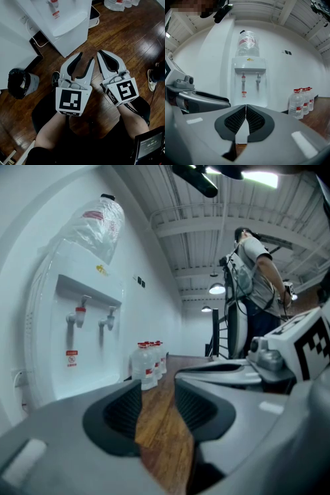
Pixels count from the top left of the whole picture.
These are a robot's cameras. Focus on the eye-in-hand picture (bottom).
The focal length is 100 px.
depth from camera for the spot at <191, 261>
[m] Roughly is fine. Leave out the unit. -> 3.24
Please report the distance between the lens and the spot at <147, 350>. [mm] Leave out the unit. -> 1067
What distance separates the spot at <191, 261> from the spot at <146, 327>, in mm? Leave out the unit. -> 3249
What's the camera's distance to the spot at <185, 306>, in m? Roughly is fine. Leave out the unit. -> 5.65
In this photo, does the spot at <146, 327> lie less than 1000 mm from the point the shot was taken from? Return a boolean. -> false
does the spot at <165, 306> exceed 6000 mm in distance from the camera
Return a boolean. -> false
